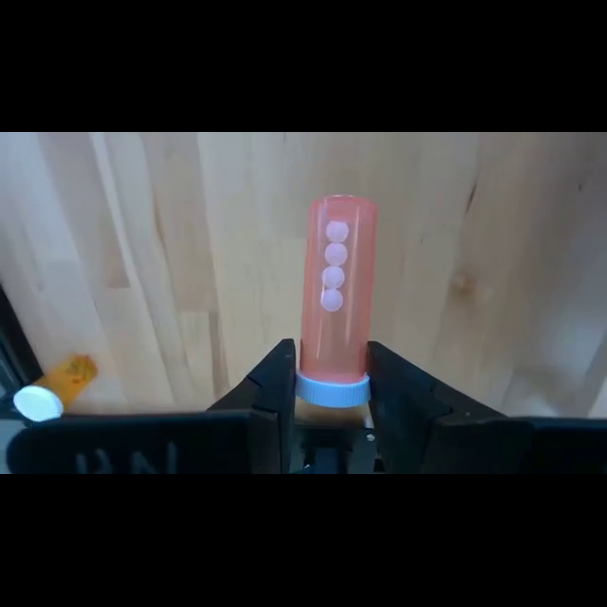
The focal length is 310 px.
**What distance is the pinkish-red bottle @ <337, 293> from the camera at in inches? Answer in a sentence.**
In camera coordinates, the pinkish-red bottle @ <337, 293> has a depth of 3.8 inches.

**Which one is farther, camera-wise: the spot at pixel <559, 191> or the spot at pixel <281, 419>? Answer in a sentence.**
Seen from the camera, of the spot at pixel <559, 191> and the spot at pixel <281, 419> the further one is the spot at pixel <559, 191>.

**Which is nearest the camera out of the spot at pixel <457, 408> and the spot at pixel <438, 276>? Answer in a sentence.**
Between the spot at pixel <457, 408> and the spot at pixel <438, 276>, the one more in the foreground is the spot at pixel <457, 408>.

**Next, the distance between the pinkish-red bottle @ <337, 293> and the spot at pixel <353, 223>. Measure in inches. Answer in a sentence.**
The Euclidean distance from the pinkish-red bottle @ <337, 293> to the spot at pixel <353, 223> measures 0.9 inches.

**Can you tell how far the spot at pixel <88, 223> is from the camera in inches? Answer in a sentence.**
In camera coordinates, the spot at pixel <88, 223> has a depth of 11.7 inches.

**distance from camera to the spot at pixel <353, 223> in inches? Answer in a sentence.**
The spot at pixel <353, 223> appears at a camera distance of 3.7 inches.

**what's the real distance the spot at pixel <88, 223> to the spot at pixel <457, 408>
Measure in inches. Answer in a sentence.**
The real-world distance between the spot at pixel <88, 223> and the spot at pixel <457, 408> is approximately 13.9 inches.

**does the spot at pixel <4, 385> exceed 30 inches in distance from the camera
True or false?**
False.

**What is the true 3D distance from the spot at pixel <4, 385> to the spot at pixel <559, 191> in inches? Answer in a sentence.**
The vector from the spot at pixel <4, 385> to the spot at pixel <559, 191> has a length of 24.3 inches.

